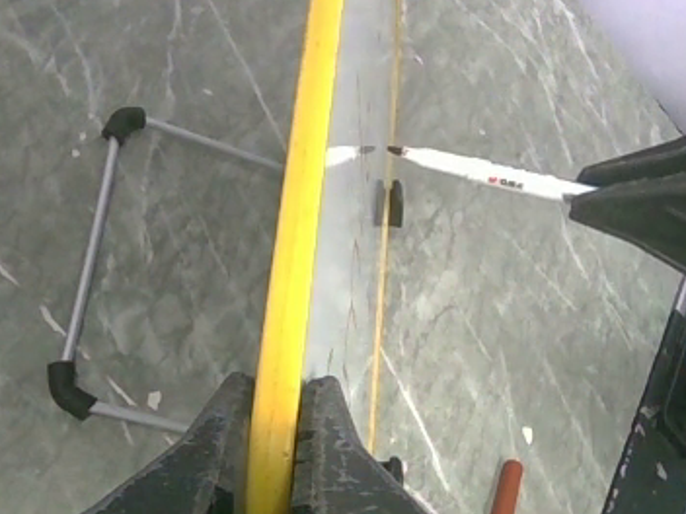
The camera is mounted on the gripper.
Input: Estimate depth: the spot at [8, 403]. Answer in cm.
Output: ~32.6cm
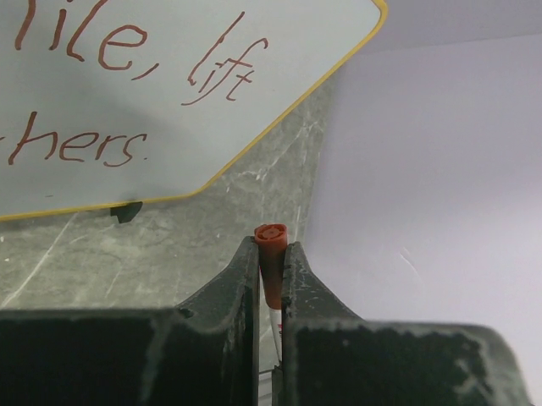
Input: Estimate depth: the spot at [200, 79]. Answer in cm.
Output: ~24.5cm
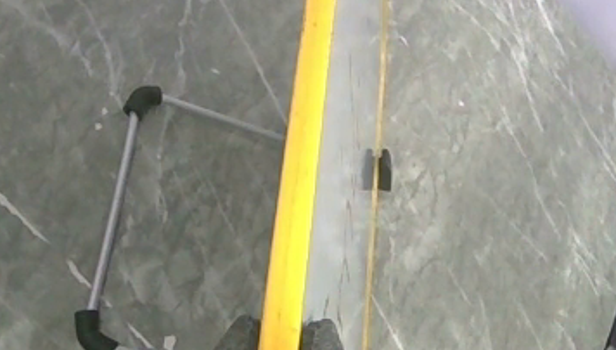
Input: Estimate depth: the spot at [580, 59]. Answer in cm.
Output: ~75.5cm
